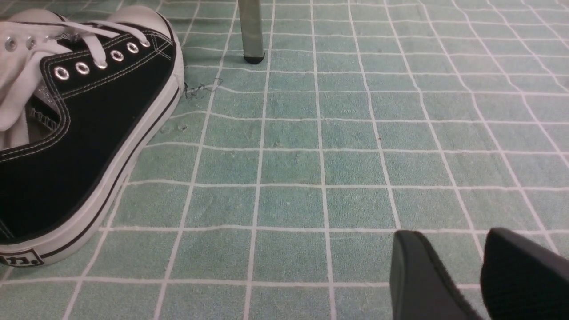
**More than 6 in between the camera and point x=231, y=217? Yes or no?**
Yes

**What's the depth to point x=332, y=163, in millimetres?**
Approximately 330 mm

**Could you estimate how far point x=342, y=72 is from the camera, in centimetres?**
Approximately 43.1 cm

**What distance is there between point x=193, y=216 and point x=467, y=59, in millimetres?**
Approximately 353 mm

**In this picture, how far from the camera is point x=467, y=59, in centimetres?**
Approximately 45.6 cm

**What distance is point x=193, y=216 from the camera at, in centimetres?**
Approximately 28.9 cm

